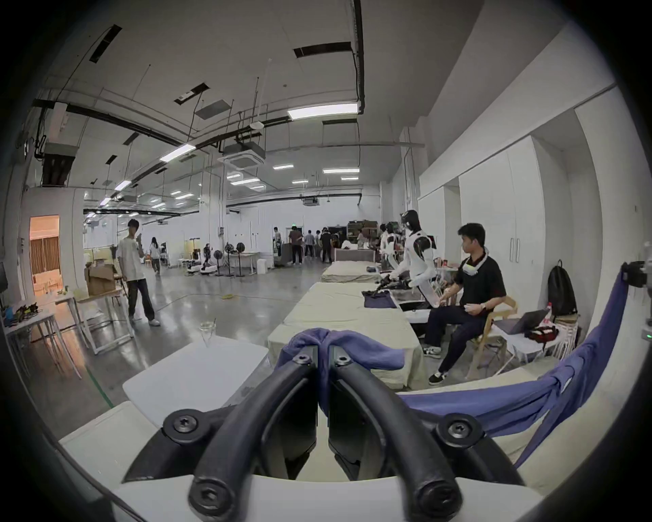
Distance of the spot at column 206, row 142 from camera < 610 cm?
Yes.
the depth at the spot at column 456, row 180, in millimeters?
2781
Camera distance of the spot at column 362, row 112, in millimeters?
2767
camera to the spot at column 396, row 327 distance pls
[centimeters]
148.4
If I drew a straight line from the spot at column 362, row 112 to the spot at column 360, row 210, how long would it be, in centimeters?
452.9
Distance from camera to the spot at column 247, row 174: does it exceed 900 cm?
No.
